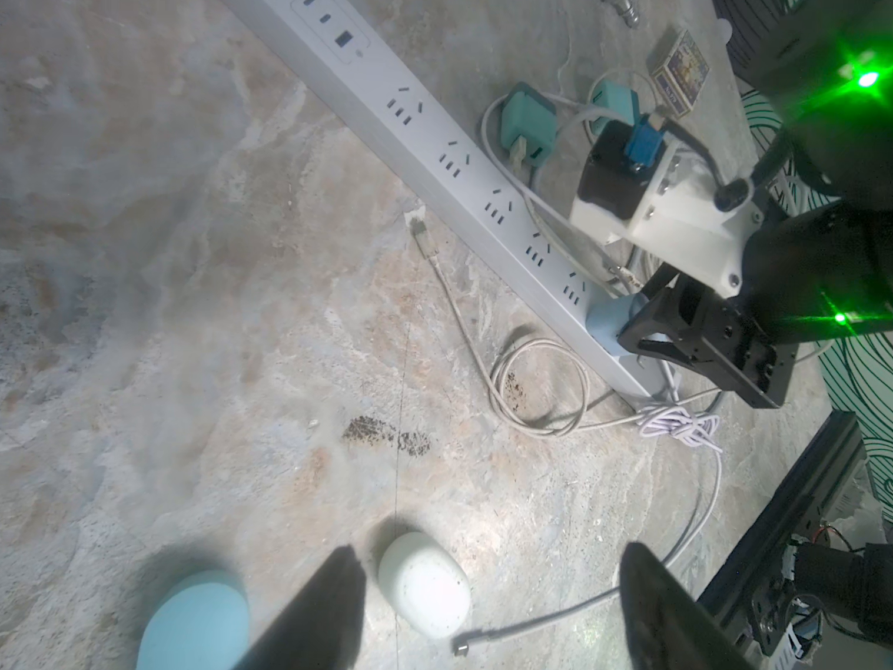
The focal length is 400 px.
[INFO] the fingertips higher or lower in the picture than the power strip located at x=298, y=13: Lower.
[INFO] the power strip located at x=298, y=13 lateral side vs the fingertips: Left.
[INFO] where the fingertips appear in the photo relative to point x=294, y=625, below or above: Above.
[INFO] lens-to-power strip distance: 23 cm.
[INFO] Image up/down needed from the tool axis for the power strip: Up.
